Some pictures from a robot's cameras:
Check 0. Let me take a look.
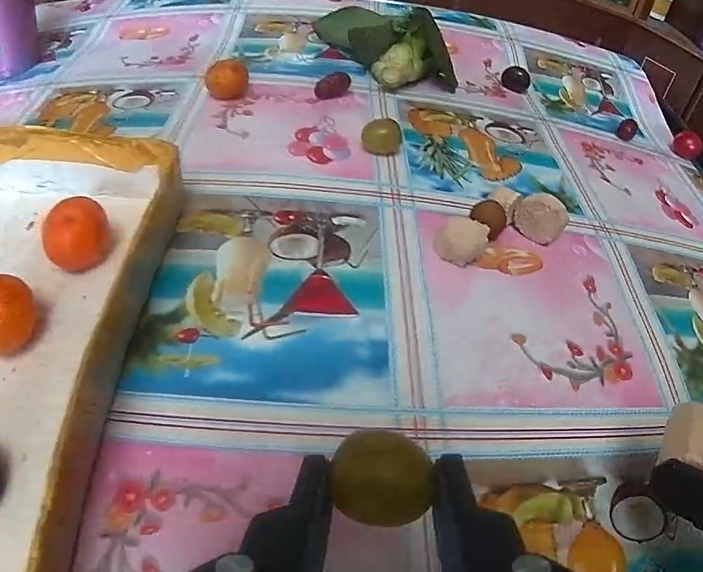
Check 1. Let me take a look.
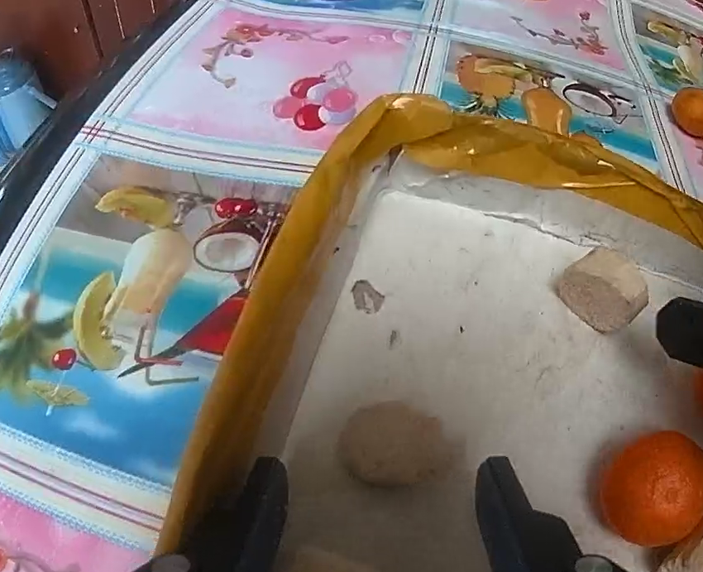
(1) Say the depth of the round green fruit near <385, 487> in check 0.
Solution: 4.2 inches
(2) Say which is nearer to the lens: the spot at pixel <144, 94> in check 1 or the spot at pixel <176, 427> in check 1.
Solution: The spot at pixel <176, 427> in check 1
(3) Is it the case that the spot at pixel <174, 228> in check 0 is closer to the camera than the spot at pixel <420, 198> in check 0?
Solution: Yes
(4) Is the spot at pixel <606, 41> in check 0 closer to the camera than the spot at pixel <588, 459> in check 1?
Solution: No
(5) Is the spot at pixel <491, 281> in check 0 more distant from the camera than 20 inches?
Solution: No
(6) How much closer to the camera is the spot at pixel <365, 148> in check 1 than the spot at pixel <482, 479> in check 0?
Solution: 1.2 inches
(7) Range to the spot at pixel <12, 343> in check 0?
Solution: 7.1 inches
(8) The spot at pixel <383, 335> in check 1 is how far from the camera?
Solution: 6.3 inches
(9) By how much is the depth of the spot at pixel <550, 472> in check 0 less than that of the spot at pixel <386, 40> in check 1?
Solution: 3.4 inches
